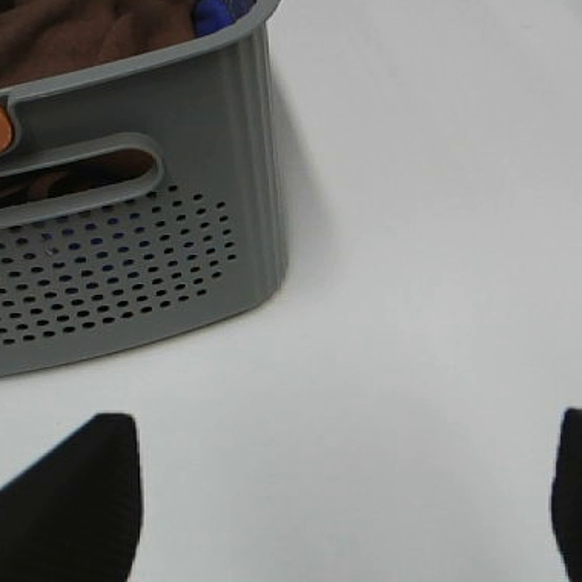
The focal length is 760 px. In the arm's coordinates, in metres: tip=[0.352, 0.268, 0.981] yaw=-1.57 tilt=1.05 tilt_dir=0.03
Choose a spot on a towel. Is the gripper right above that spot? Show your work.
Towel: pixel (57, 17)
Where the gripper would land: below the picture
Offset right in the picture ≈ -0.186 m
Offset up in the picture ≈ 0.375 m
Picture right, in the arm's axes = (cos(yaw), sin(yaw)) = (cos(-1.57), sin(-1.57)) = (0.001, -1.000)
Picture up, in the arm's axes = (-sin(yaw), cos(yaw)) = (1.000, 0.001)
Move = offset right · picture right + offset up · picture up = -0.186 · (0.001, -1.000) + 0.375 · (1.000, 0.001) = (0.375, 0.186) m
Target = tip + move = (0.352, 0.268) + (0.375, 0.186) = (0.727, 0.454) m
Length of the move = √(0.375² + 0.186²) = 0.419 m
Lined up (within 0.02 m)? 0.419 ≥ 0.02, so no
